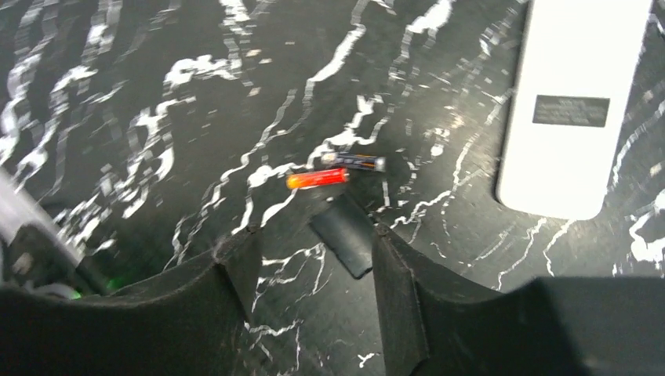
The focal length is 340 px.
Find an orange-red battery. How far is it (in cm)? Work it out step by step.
Pixel: (331, 176)
Edge pixels: (286, 182), (348, 174)
Span in the image = √((348 - 286)² + (182 - 174)²) = 63 px
Real span ≈ 4.6 cm
Depth = focal length · real span / span in the image = 340 · 4.6 / 63 = 24.8 cm
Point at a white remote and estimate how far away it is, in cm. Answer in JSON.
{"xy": [583, 33], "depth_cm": 18.2}
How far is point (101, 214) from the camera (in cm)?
31.0
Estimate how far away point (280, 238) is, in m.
0.26
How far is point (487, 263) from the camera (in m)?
0.23
